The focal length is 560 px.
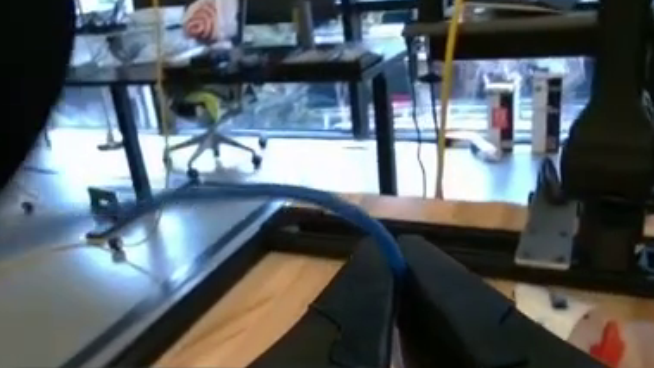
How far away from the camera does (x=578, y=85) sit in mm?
3250

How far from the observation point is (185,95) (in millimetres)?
3265

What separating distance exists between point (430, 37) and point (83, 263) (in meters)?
2.139

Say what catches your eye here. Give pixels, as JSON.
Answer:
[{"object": "blue cord", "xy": [330, 203]}]

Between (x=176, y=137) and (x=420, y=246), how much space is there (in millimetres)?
3530

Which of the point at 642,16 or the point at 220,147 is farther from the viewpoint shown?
the point at 220,147

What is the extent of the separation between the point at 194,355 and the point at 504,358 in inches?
18.66

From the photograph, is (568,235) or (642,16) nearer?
(642,16)

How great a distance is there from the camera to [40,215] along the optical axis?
10.240ft

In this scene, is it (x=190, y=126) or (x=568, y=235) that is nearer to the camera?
(x=568, y=235)

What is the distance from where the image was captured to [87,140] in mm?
3964

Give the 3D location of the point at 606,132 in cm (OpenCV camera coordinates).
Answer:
(23.6, -4.4, 46.6)

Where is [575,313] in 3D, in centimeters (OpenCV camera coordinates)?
(15.7, 8.1, 35.0)

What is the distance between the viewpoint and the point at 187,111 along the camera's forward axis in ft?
10.916

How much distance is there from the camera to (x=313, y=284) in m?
0.583

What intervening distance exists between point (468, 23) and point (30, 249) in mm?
2550

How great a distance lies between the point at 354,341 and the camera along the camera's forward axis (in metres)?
0.065

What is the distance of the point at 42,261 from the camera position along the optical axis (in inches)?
102.59
